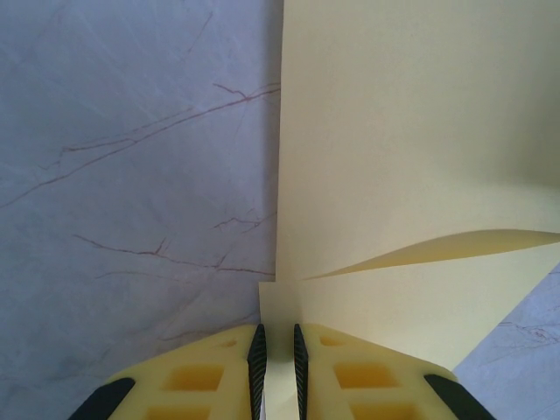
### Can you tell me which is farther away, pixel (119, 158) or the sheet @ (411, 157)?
The sheet @ (411, 157).

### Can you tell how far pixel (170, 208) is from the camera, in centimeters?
About 7.5cm.

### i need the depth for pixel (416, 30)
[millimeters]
About 86mm.

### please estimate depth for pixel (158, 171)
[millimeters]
About 72mm.

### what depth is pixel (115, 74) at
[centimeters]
About 6.5cm.

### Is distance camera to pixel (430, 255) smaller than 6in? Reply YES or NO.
YES.

